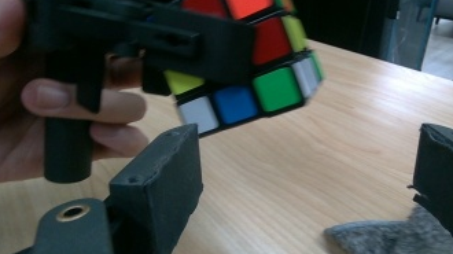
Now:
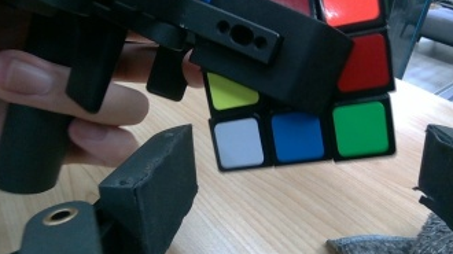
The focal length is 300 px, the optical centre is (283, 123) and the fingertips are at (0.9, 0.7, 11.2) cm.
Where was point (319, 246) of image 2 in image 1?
[317, 235]
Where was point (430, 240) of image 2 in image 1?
[418, 221]
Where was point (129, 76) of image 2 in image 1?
[125, 83]
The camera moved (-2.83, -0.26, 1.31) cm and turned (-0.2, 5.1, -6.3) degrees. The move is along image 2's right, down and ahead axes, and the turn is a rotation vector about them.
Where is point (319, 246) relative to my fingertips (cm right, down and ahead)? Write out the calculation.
Same point in image 1: (317, 235)
Lens distortion: small
Without the rotation = (317, 235) rotated by (0.2, -5.1, 6.3) degrees = (278, 235)
Parallax in x = 278 - 319 = -41 px
Pixels from centre = 278 - 283 = -5 px
Depth = (focal length × move right - pixels from centre × move ahead) / parallax = (300 × (-2.83) - (-5) × 1.31) / (-41) = (-849 - (-6.55)) / (-41) = -842.45 / (-41) = 20.5 cm
Right of the camera = (x - centre x) × depth / focal length = (319 - 283) × 20.5 / 300 = 2.5 cm
Down from the camera = (y - centre y) × depth / focal length = (246 - 123) × 20.5 / 300 = 8.4 cm
Offset = (right, down, depth) - fingertips = (2.5, 8.4, 20.5) - (0.9, 0.7, 11.2) = (1.6, 7.7, 9.3) cm
If I closed now, would that point be between the fingertips? no
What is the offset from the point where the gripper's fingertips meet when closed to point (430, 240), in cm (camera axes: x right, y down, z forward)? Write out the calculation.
Same point in image 1: (418, 221)
Lens distortion: small
Without the rotation = (418, 221) rotated by (0.2, -5.1, 6.3) degrees = (376, 229)
Parallax in x = 376 - 430 = -54 px
Pixels from centre = 376 - 283 = 93 px
Depth = (focal length × move right - pixels from centre × move ahead) / parallax = (300 × (-2.83) - 93 × 1.31) / (-54) = (-849 - 121.83) / (-54) = -970.83 / (-54) = 18.0 cm
Right of the camera = (x - centre x) × depth / focal length = (430 - 283) × 18.0 / 300 = 8.8 cm
Down from the camera = (y - centre y) × depth / focal length = (240 - 123) × 18.0 / 300 = 7.0 cm
Offset = (right, down, depth) - fingertips = (8.8, 7.0, 18.0) - (0.9, 0.7, 11.2) = (7.9, 6.3, 6.8) cm
If I closed now, would that point be between the fingertips? no
